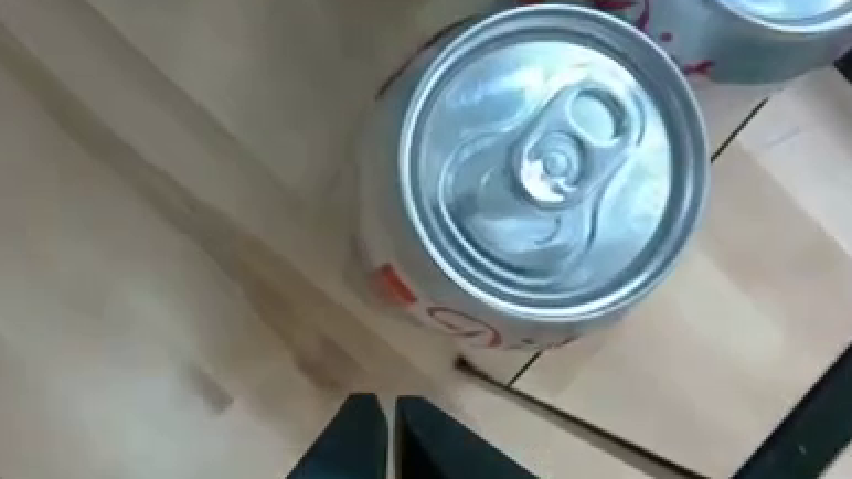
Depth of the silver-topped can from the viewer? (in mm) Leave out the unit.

119

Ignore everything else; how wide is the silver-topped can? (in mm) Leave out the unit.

58

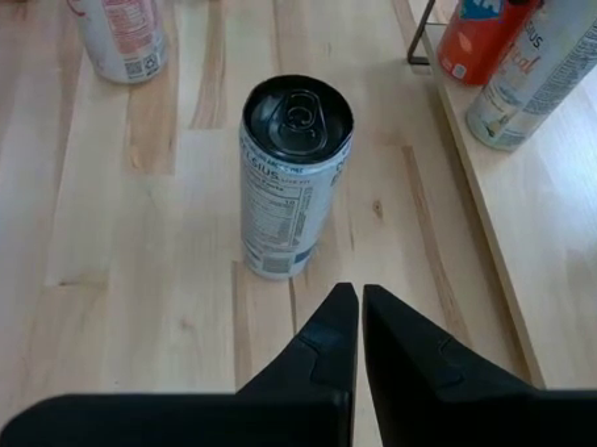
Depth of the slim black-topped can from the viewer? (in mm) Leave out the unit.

203

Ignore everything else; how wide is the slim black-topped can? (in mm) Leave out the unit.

52

